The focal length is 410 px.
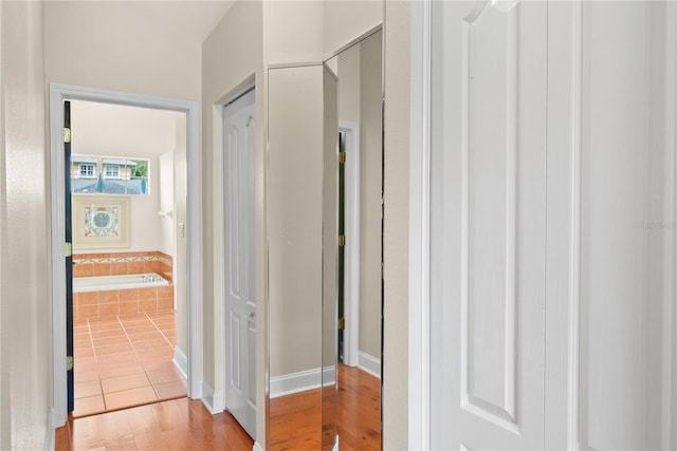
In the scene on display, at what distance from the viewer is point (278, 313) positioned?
2.18 metres

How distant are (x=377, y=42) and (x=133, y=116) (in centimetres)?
496

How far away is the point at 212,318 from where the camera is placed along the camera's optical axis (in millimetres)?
2977

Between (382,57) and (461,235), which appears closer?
(461,235)

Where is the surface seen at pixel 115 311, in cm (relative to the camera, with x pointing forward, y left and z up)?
(585, 316, -121)

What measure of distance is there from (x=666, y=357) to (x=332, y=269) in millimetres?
1196

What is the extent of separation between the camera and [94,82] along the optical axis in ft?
9.14

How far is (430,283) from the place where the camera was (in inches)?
44.5

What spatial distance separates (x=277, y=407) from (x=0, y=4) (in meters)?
2.01

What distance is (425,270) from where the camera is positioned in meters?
1.13

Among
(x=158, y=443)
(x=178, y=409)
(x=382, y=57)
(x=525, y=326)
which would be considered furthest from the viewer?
(x=178, y=409)

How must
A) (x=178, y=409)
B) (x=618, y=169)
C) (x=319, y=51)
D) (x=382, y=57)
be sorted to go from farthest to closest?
(x=178, y=409) > (x=319, y=51) > (x=382, y=57) > (x=618, y=169)

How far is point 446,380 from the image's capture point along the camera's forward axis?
43.1 inches

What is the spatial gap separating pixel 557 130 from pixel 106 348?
4909 millimetres

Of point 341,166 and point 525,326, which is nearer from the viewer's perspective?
point 525,326

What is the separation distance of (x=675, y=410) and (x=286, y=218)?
175cm

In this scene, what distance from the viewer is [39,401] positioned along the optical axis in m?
1.74

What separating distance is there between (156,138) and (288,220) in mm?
4936

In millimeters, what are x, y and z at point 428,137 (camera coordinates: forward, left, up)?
(1120, -245, 238)

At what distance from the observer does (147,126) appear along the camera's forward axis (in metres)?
5.77

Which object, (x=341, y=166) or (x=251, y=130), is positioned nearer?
(x=341, y=166)

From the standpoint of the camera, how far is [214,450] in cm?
245

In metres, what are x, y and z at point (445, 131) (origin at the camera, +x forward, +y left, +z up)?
(1.08, -0.28, 0.25)
